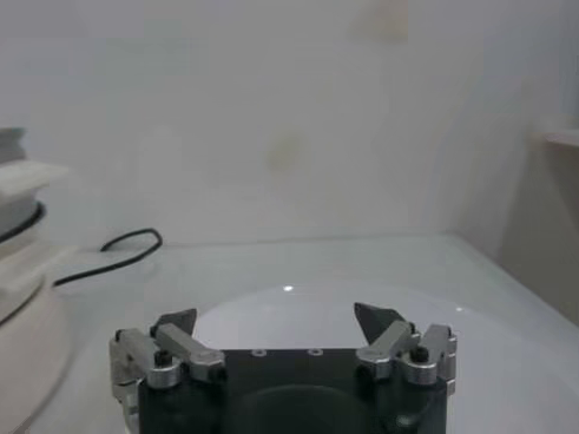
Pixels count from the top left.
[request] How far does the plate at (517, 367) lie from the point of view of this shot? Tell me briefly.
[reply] About 317 millimeters from the camera.
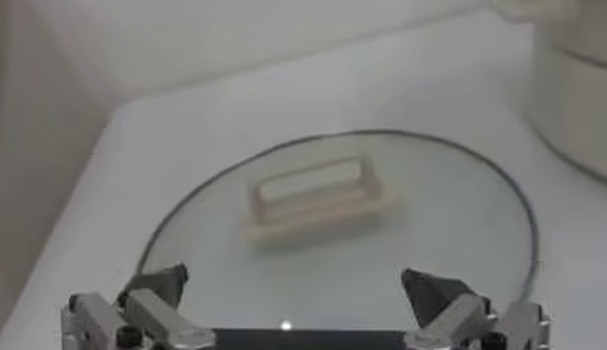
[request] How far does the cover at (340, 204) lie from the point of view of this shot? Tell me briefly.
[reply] About 378 millimeters from the camera.
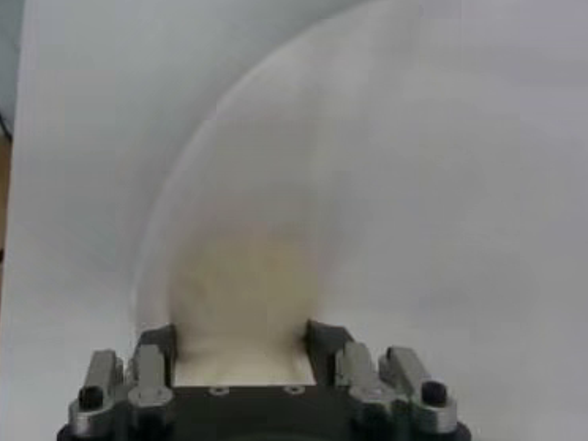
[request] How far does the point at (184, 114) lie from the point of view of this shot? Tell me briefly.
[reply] About 256 millimeters from the camera.
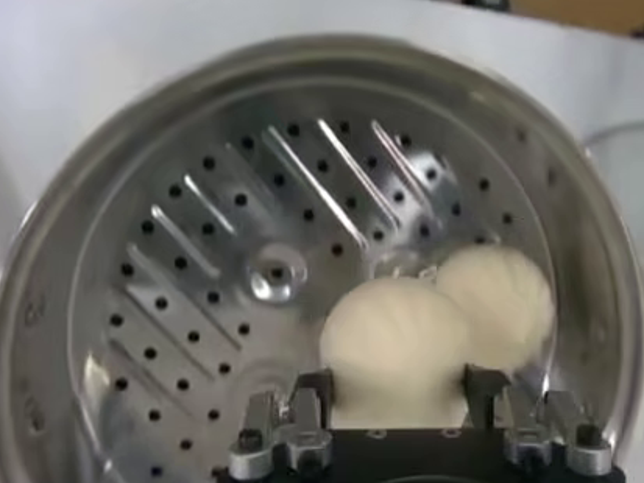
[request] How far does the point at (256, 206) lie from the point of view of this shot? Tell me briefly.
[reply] About 282 millimeters from the camera.
